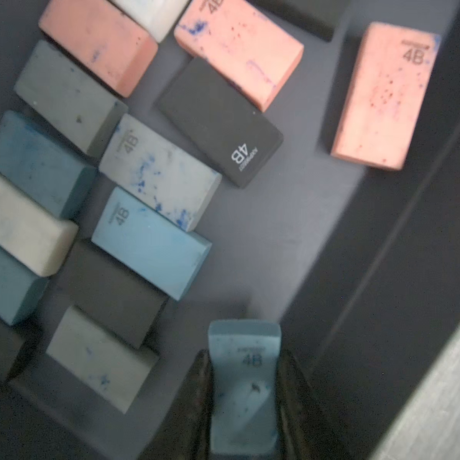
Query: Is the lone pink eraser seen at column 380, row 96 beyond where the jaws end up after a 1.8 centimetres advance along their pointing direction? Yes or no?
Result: yes
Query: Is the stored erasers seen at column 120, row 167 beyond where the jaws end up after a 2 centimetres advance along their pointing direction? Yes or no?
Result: yes
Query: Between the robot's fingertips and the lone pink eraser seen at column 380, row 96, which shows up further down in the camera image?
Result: the robot's fingertips
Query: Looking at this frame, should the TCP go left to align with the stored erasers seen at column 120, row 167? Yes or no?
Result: yes
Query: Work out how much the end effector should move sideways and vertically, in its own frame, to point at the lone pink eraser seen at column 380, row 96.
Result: right: 5.0 centimetres, up: 8.4 centimetres
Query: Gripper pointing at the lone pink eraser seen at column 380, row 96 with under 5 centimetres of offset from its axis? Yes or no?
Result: no
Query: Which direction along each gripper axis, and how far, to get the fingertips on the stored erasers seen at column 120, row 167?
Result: left: 4.8 centimetres, up: 6.0 centimetres, forward: 3.9 centimetres
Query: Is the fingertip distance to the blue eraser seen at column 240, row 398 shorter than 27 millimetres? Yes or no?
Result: yes
